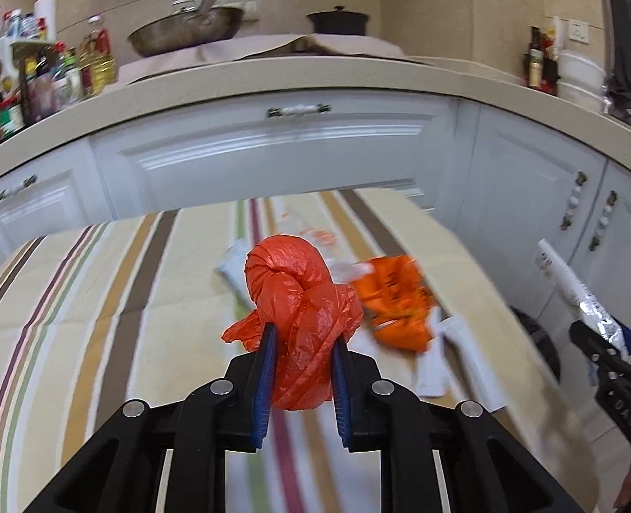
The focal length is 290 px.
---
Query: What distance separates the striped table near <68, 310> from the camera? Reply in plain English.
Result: The distance from the camera to the striped table near <68, 310> is 9.6in.
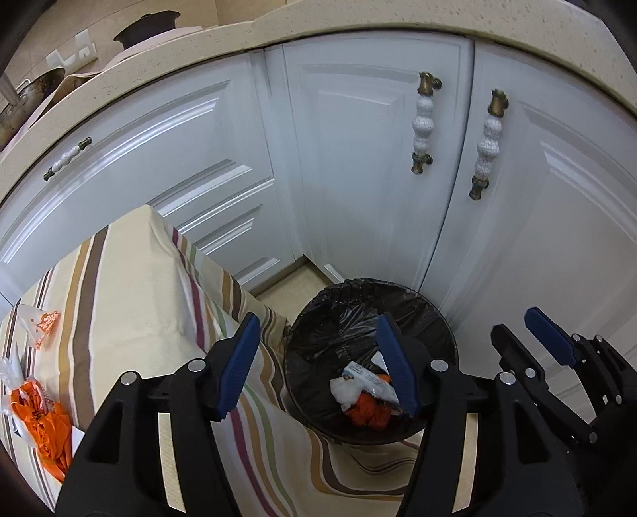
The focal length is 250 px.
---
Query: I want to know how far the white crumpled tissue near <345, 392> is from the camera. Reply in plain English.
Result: The range from the camera to the white crumpled tissue near <345, 392> is 13.8in.
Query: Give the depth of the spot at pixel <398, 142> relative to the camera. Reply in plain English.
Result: The range from the camera to the spot at pixel <398, 142> is 10.9in.
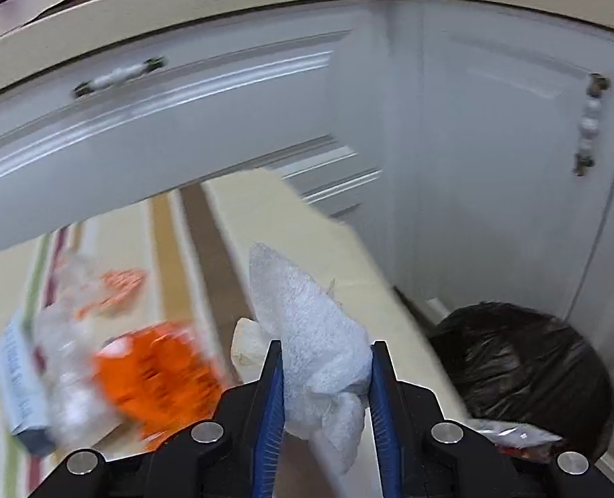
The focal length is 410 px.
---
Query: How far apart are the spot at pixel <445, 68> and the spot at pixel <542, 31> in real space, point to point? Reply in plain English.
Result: Straight-line distance, the spot at pixel <445, 68> to the spot at pixel <542, 31>: 7.3in.
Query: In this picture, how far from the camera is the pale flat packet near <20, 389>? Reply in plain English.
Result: The distance between the camera and the pale flat packet near <20, 389> comes out to 7.9in.
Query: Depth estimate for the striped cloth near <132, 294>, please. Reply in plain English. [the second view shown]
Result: In camera coordinates, the striped cloth near <132, 294> has a depth of 6.3in.
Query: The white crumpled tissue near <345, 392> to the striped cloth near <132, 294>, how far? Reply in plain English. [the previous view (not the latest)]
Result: The straight-line distance between the white crumpled tissue near <345, 392> and the striped cloth near <132, 294> is 13.0in.
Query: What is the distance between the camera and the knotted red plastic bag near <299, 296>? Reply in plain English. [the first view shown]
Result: From the lens, the knotted red plastic bag near <299, 296> is about 5.0in away.
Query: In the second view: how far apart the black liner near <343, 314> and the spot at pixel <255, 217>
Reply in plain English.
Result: The black liner near <343, 314> and the spot at pixel <255, 217> are 13.1in apart.
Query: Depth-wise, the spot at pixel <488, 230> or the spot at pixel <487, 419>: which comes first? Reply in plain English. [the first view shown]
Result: Checking the spot at pixel <488, 230> against the spot at pixel <487, 419>, the one with less depth is the spot at pixel <487, 419>.
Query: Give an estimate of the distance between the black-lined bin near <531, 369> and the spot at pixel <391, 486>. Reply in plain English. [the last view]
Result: A string stretched from the black-lined bin near <531, 369> to the spot at pixel <391, 486> would measure 20.7in.
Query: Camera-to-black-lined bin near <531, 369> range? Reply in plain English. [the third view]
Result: The estimated depth of the black-lined bin near <531, 369> from the camera is 19.3in.
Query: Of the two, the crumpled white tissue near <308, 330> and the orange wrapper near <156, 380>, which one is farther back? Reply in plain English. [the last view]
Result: Seen from the camera, of the crumpled white tissue near <308, 330> and the orange wrapper near <156, 380> the further one is the orange wrapper.
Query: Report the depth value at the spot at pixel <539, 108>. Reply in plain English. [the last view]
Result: Looking through the camera, the spot at pixel <539, 108> is about 16.5in away.
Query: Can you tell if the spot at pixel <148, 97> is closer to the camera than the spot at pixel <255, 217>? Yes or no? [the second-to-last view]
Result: yes
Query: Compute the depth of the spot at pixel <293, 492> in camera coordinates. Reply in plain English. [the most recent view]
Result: The distance between the lens and the spot at pixel <293, 492> is 6.6in.
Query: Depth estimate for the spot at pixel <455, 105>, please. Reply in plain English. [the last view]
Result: The depth of the spot at pixel <455, 105> is 21.6in.
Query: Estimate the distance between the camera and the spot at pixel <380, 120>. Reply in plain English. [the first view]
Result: The camera is separated from the spot at pixel <380, 120> by 22.1in.
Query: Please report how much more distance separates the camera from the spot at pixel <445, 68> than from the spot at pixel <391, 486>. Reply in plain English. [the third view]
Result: The range offset of the spot at pixel <445, 68> beyond the spot at pixel <391, 486> is 18.4in.
